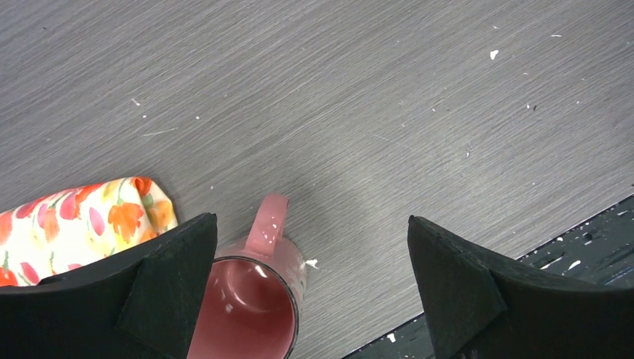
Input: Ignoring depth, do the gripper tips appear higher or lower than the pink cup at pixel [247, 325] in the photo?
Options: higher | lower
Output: higher
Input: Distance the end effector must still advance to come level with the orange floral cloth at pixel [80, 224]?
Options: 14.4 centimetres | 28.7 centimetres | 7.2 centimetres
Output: 7.2 centimetres
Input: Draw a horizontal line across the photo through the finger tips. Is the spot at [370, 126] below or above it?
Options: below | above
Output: above
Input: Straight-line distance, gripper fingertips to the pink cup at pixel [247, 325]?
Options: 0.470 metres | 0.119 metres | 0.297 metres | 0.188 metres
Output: 0.188 metres
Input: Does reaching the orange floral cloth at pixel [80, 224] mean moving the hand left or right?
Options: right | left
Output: left
